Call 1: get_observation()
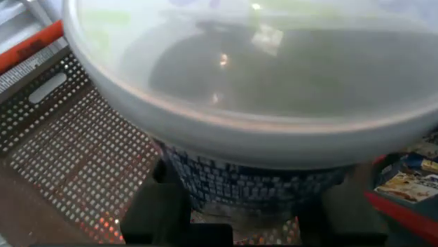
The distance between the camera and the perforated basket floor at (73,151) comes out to 406 millimetres.
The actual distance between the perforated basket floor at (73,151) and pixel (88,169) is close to 46 millimetres.
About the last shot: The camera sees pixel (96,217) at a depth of 358 millimetres.
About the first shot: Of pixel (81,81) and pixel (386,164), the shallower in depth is pixel (81,81).
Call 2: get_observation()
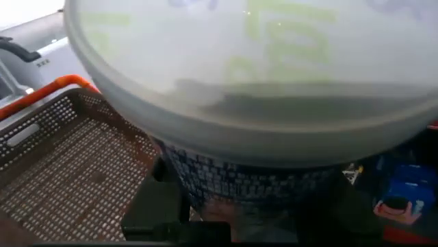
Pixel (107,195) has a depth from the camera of 473 millimetres.
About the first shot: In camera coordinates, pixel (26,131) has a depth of 402 millimetres.
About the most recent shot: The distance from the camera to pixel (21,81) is 1306 millimetres.
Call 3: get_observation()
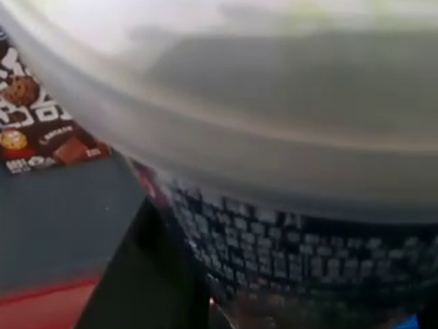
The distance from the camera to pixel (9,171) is 402 millimetres.
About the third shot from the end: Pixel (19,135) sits 396 millimetres from the camera.
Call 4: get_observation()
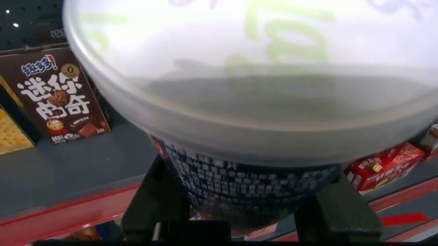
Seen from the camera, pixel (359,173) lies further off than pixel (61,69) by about 368 millimetres.
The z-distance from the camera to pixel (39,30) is 362 millimetres.
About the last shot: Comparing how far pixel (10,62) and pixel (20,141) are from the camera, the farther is pixel (20,141).
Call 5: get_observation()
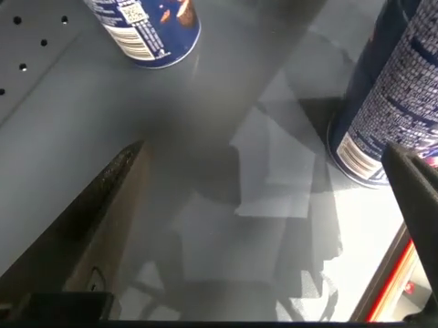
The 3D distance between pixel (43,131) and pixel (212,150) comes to 135 millimetres.
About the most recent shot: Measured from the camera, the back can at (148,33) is 197 millimetres away.
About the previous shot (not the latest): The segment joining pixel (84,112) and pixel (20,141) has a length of 113 millimetres.
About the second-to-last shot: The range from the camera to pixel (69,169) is 320 millimetres.
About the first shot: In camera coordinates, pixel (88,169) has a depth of 393 millimetres.
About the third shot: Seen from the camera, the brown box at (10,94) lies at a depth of 348 millimetres.
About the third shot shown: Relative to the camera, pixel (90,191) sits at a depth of 379 millimetres.
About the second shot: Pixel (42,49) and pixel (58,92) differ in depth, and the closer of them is pixel (58,92).
